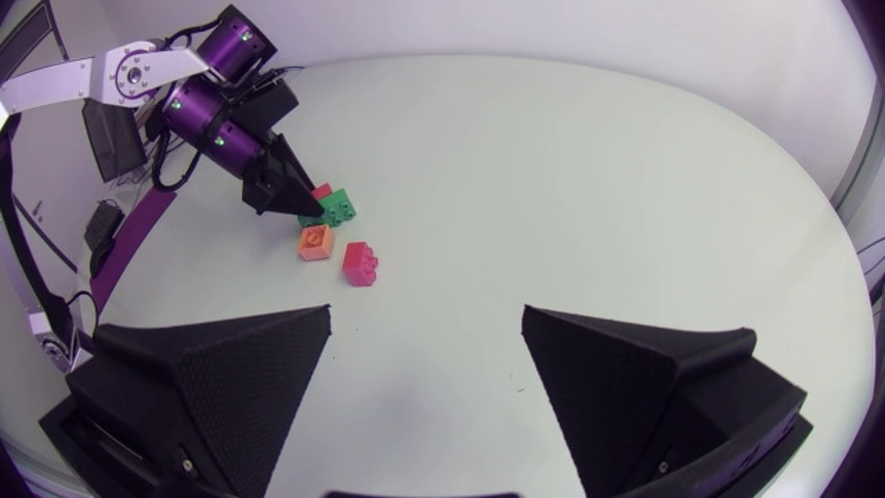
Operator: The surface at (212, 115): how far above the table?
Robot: 0.184 m.
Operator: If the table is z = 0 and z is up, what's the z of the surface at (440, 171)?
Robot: 0.000 m.
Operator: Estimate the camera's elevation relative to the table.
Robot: 0.248 m.
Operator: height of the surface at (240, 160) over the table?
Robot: 0.134 m.
